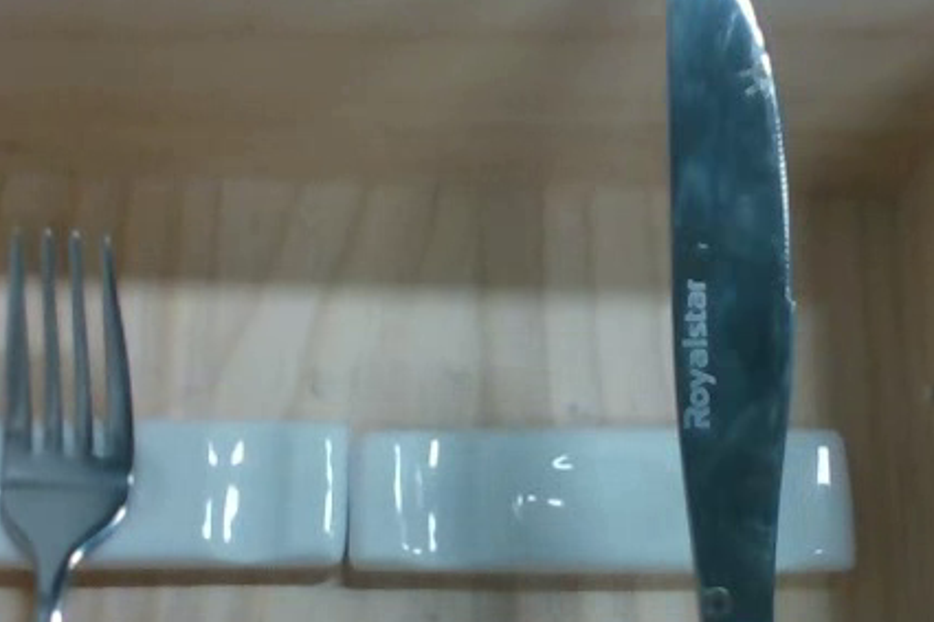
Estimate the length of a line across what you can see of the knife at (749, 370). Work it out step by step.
Physical size ≈ 1.5 cm
Opposite edges: (676, 372), (793, 369)
Apparent size = √((793 - 676)² + (372 - 369)²) = 117 px
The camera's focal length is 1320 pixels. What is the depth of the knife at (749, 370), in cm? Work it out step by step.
Distance from the camera = focal length × physical size / apparent size = 1320 × 1.5 / 117 = 16.9 cm
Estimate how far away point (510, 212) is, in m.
0.327
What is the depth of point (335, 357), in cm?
31.5
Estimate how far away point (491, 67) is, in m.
0.282
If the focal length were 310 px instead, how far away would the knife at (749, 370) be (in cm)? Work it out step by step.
Distance from the camera = focal length × physical size / apparent size = 310 × 1.5 / 117 = 4.0 cm
